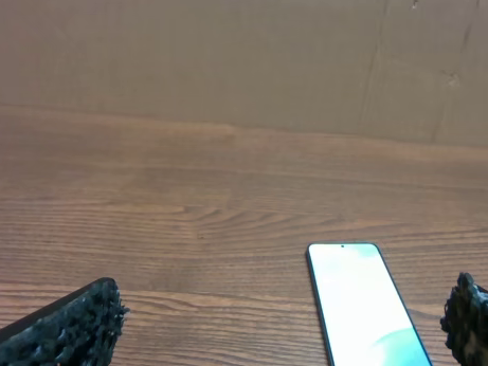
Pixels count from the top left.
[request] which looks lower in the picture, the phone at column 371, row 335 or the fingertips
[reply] the phone at column 371, row 335
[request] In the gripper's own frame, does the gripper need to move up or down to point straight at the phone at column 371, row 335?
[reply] down
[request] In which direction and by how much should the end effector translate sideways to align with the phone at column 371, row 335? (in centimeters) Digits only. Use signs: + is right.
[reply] 6.4
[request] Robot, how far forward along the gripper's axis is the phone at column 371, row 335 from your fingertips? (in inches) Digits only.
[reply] 4.6
